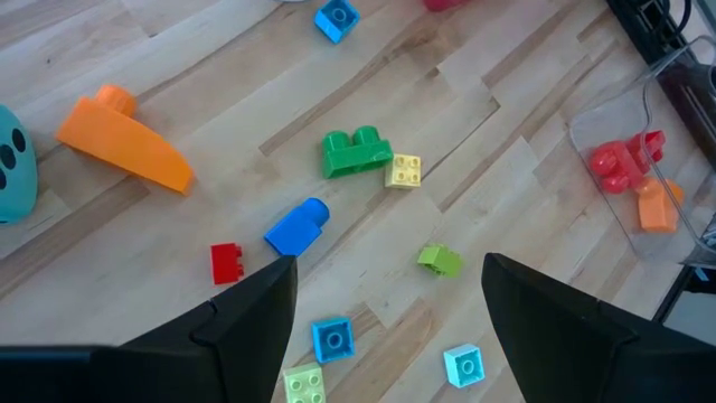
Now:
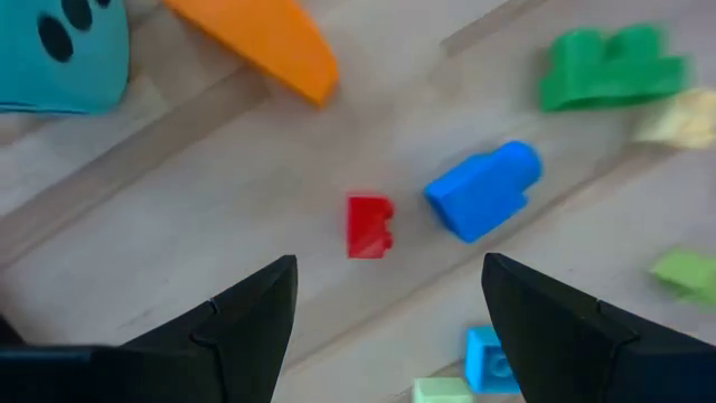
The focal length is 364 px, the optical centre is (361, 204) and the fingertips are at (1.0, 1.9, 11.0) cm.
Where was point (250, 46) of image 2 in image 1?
[129, 164]
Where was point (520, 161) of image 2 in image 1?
[315, 209]
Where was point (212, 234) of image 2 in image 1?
[113, 291]
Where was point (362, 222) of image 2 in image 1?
[220, 260]
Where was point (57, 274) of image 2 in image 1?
out of view
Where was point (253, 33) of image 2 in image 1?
[133, 157]
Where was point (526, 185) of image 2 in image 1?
[321, 222]
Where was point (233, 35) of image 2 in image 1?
[116, 158]
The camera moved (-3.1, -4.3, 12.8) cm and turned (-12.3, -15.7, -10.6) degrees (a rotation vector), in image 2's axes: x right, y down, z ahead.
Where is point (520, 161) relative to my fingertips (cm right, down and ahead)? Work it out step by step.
In image 1: (315, 209)
Lens distortion: small
Corrected for the turn = (315, 209) rotated by (12.3, 15.7, 10.6) degrees = (423, 130)
Disparity in x = 423 − 520 = -97 px
Pixels from centre = 423 − 361 = 62 px
Depth = (focal length × move right − pixels from centre × move ahead) / disparity = (364 × (-3.1) − 62 × 12.8) / (-97) = (-1128.4 − 793.6) / (-97) = -1922 / (-97) = 19.8 cm
Right of the camera ≈ 8.8 cm
Down from the camera ≈ -2.4 cm
From the fingertips = (right, down, depth) − fingertips = (8.8, -2.4, 19.8) − (1.0, 1.9, 11.0) = (7.8, -4.3, 8.8) cm
Between the fingers? no
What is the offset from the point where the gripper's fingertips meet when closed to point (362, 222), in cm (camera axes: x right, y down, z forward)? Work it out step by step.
In image 1: (220, 260)
Lens distortion: small
Corrected for the turn = (220, 260) rotated by (12.3, 15.7, 10.6) degrees = (326, 164)
Disparity in y = 164 − 222 = -58 px
Pixels from centre = 164 − 204 = -40 px
Depth = (focal length × move down − pixels from centre × move ahead) / disparity = (364 × (-4.3) − (-40) × 12.8) / (-58) = (-1565.2 − (-512)) / (-58) = -1053.2 / (-58) = 18.2 cm
Right of the camera = (x − centre x) × depth / focal length = (362 − 361) × 18.2 / 364 = 0.0 cm
Down from the camera = (y − centre y) × depth / focal length = (222 − 204) × 18.2 / 364 = 0.9 cm
From the fingertips = (right, down, depth) − fingertips = (0.0, 0.9, 18.2) − (1.0, 1.9, 11.0) = (-1.0, -1.0, 7.2) cm
Between the fingers? no
